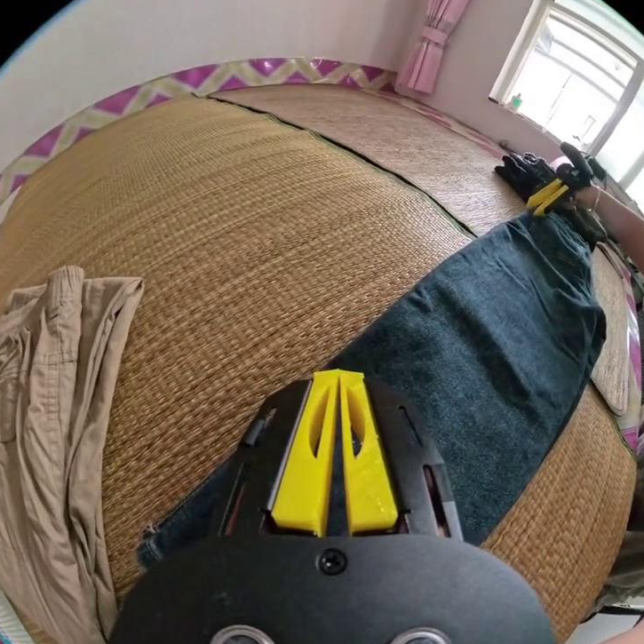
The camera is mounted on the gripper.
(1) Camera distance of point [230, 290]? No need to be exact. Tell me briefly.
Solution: It's roughly 372 millimetres from the lens.
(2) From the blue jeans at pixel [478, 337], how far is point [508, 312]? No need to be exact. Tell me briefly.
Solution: I'd say 137 millimetres.
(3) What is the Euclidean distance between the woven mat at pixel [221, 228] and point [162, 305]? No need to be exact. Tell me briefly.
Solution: Just about 187 millimetres.
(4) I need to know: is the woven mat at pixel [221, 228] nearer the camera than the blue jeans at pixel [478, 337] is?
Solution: no
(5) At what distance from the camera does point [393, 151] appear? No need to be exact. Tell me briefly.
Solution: That's 836 millimetres.
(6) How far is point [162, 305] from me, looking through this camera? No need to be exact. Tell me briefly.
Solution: 348 millimetres or so.
